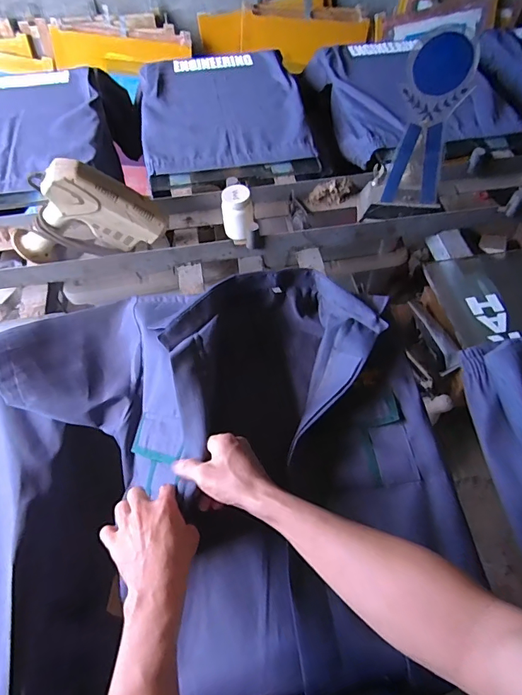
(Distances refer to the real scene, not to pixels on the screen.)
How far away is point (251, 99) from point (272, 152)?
26.5 centimetres

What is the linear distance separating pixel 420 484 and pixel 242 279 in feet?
1.335

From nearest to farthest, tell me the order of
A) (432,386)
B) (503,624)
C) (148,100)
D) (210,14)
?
(503,624) < (148,100) < (432,386) < (210,14)

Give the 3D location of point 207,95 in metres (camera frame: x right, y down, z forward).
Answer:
(-0.153, -0.715, 1.199)

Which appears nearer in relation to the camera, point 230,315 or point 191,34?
point 230,315

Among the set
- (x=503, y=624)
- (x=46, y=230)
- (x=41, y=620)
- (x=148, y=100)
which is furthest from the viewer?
(x=148, y=100)

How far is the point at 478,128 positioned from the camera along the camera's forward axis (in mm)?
1075

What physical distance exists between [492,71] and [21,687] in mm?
1823

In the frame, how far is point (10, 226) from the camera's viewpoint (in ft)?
2.940

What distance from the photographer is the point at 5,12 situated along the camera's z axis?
1737 mm

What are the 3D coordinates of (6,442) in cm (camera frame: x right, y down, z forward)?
(-38.1, 14.3, 63.4)

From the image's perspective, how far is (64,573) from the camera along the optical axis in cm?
58.8

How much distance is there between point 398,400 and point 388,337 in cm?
10.7

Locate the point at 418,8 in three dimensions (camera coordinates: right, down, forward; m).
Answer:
(0.670, -1.447, 1.804)

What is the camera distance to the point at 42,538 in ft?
1.887

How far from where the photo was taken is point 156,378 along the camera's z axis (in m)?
0.636

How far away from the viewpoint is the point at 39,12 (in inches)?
68.48

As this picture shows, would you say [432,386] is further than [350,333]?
Yes

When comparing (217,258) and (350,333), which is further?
(217,258)

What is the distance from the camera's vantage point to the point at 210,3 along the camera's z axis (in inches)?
69.82

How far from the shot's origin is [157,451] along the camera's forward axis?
601 millimetres

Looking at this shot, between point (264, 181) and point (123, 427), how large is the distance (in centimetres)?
66.7

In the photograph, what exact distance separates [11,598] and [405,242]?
61.88 inches
